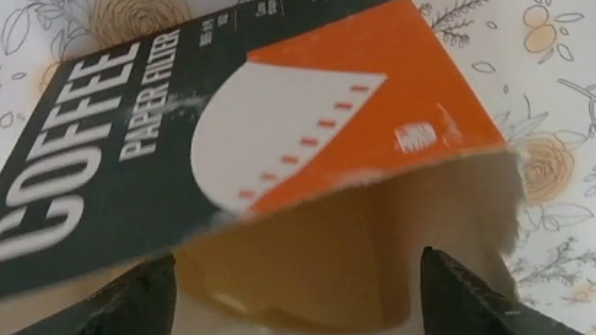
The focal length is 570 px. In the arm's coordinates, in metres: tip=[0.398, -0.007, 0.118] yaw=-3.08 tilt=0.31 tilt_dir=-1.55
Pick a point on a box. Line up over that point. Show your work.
Box: at (290, 141)
Spot straight below the gripper: (296, 265)
Gap right in the image ≈ -0.002 m
Gap up in the image ≈ 0.036 m
Image right, in the arm's axes = (cos(yaw), sin(yaw)) = (cos(-3.08), sin(-3.08)) = (-0.998, -0.062)
Image up, in the arm's axes = (-sin(yaw), cos(yaw)) = (0.062, -0.998)
Move = gap right × image right + gap up × image up = -0.002 × (-0.998, -0.062) + 0.036 × (0.062, -0.998) = (0.004, -0.036) m
Target = tip + move = (0.398, -0.007) + (0.004, -0.036) = (0.402, -0.043) m
Distance to move = √(0.004² + (-0.036)²) = 0.036 m
Already lined up (within 0.02 m)? 0.036 ≥ 0.02, so no
